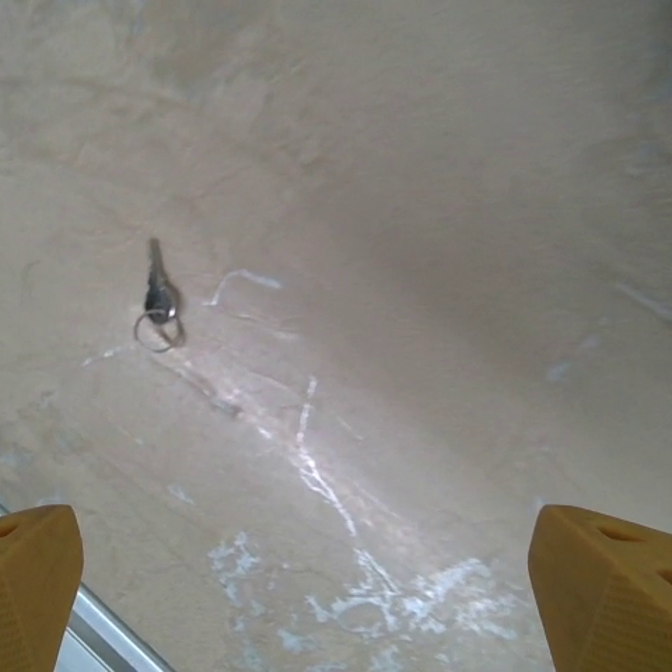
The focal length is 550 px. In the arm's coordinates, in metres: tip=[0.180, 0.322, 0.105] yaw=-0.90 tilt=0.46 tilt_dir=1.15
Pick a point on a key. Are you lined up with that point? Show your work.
Key: at (157, 297)
Where the gripper would land: (369, 418)
Offset right in the image ≈ -0.077 m
Offset up in the image ≈ 0.041 m
Image right, in the arm's axes = (cos(yaw), sin(yaw)) = (cos(-0.90), sin(-0.90)) = (0.622, -0.783)
Image up, in the arm's axes = (-sin(yaw), cos(yaw)) = (0.783, 0.622)
Move = offset right × image right + offset up × image up = -0.077 × (0.622, -0.783) + 0.041 × (0.783, 0.622) = (-0.016, 0.086) m
New position = tip + move = (0.180, 0.322) + (-0.016, 0.086) = (0.164, 0.408) m
Length of the move = √((-0.016)² + 0.086²) = 0.087 m
Lined up (within 0.02 m)? 0.087 ≥ 0.02, so no
